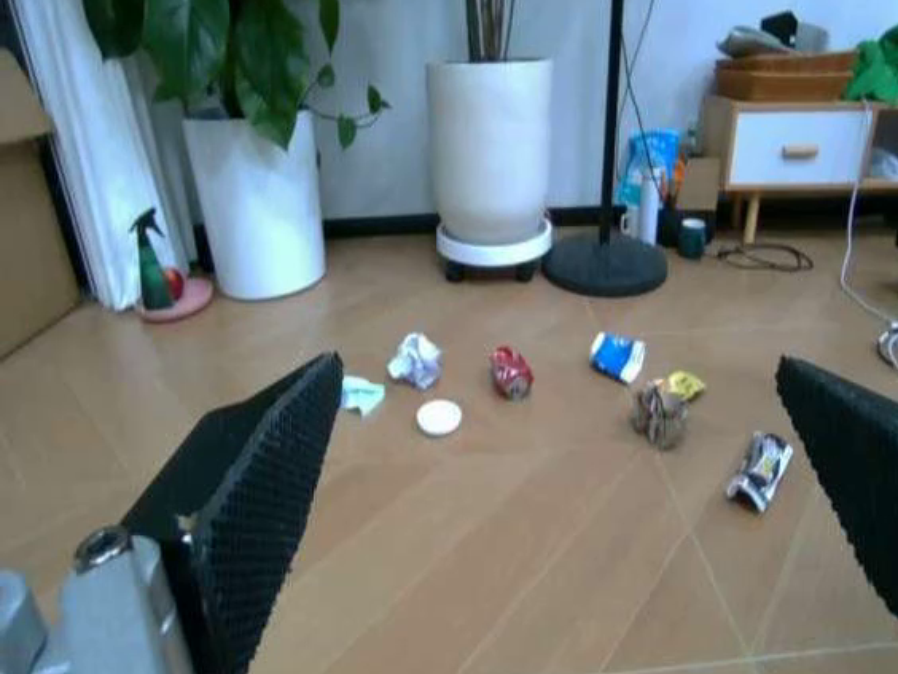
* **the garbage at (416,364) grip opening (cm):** 11.5
